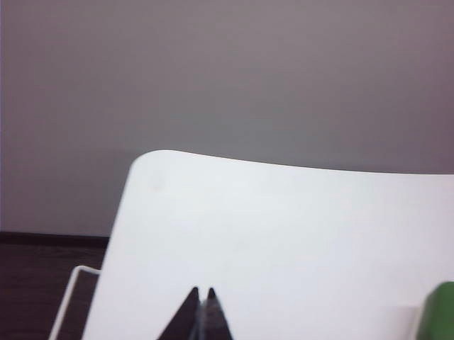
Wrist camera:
gripper advance to level with the foam mahjong at (438,314) ... 11.6 cm
the foam mahjong at (438,314) offset from gripper (L/R) ... 18.1 cm right
